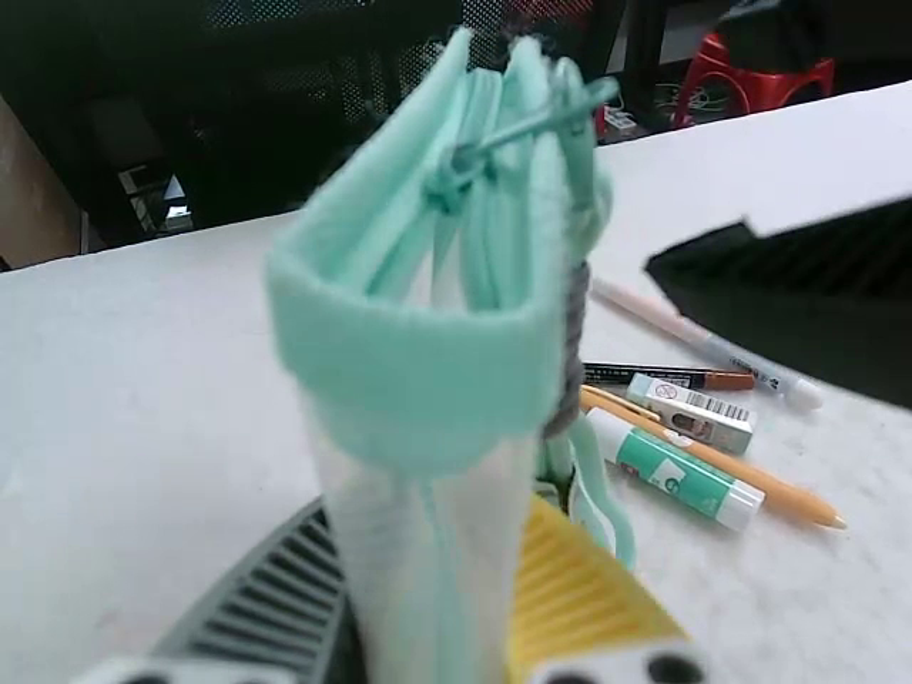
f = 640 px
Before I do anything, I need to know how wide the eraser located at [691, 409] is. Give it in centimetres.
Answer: 2.0 cm wide.
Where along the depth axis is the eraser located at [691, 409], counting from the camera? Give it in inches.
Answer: 11.8 in from the camera.
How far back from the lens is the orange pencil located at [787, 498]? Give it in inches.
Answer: 10.5 in, roughly.
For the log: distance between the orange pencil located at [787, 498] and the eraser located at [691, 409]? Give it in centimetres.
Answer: About 5.4 cm.
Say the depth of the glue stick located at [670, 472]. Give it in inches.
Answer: Somewhere near 10.8 in.
